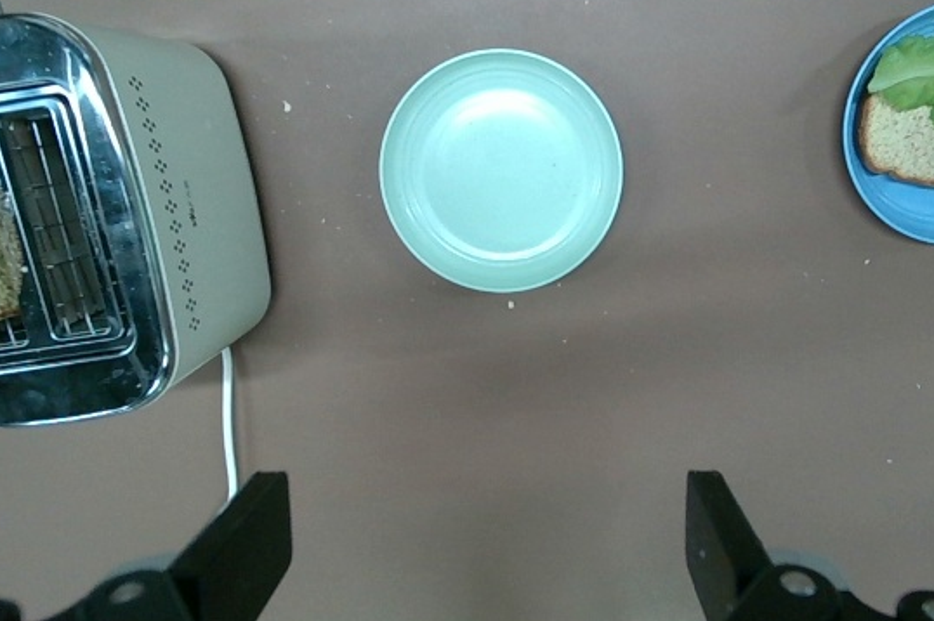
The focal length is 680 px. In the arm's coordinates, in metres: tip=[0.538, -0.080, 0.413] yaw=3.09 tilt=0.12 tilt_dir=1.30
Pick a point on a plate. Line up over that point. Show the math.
Plate: pixel (502, 167)
Going straight down, the gripper lands at: (533, 207)
Offset right in the picture: about -0.025 m
Offset up in the picture: about 0.034 m
Picture right, in the arm's axes = (cos(yaw), sin(yaw)) = (cos(3.09), sin(3.09)) = (-0.999, 0.052)
Picture up, in the arm's axes = (-sin(yaw), cos(yaw)) = (-0.052, -0.999)
Move = offset right * picture right + offset up * picture up = -0.025 * (-0.999, 0.052) + 0.034 * (-0.052, -0.999) = (0.023, -0.035) m
Target = tip + move = (0.538, -0.080) + (0.023, -0.035) = (0.561, -0.115) m
Distance to move = sqrt(0.023^2 + (-0.035)^2) = 0.042 m
Lined up before moving (within 0.02 m)? 0.042 >= 0.02, so no
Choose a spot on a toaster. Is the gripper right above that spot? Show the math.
Toaster: pixel (108, 144)
Going straight down, the gripper lands at: (533, 207)
Offset right in the picture: about -0.242 m
Offset up in the picture: about 0.070 m
Picture right, in the arm's axes = (cos(yaw), sin(yaw)) = (cos(3.09), sin(3.09)) = (-0.999, 0.052)
Picture up, in the arm's axes = (-sin(yaw), cos(yaw)) = (-0.052, -0.999)
Move = offset right * picture right + offset up * picture up = -0.242 * (-0.999, 0.052) + 0.070 * (-0.052, -0.999) = (0.238, -0.083) m
Target = tip + move = (0.538, -0.080) + (0.238, -0.083) = (0.776, -0.163) m
Distance to move = sqrt(0.238^2 + (-0.083)^2) = 0.252 m
Lined up (within 0.02 m)? 0.252 >= 0.02, so no
